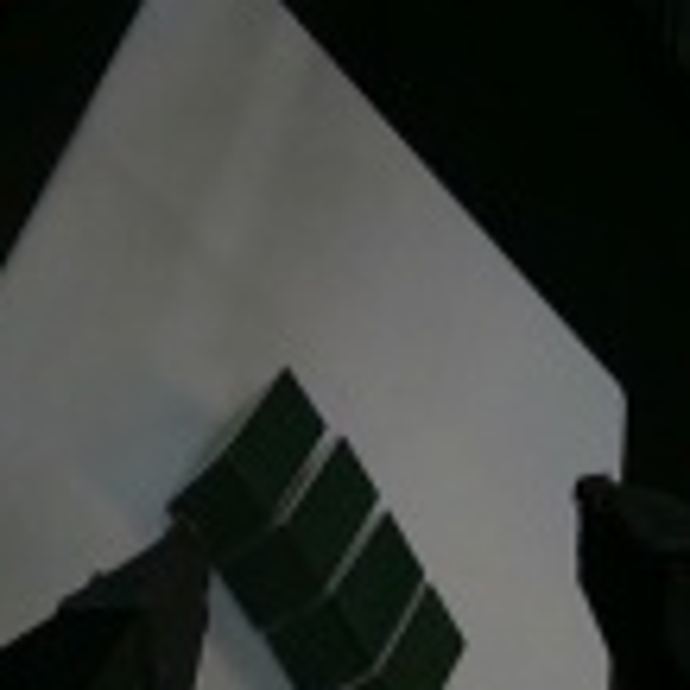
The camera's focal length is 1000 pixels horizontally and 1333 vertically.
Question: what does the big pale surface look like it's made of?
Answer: smooth plastic, by the look of it

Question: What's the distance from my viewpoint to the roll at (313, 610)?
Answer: 30.7cm

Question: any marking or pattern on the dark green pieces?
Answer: Thin pale lines run between the dark green pieces, giving a striped look.

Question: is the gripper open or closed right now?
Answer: open

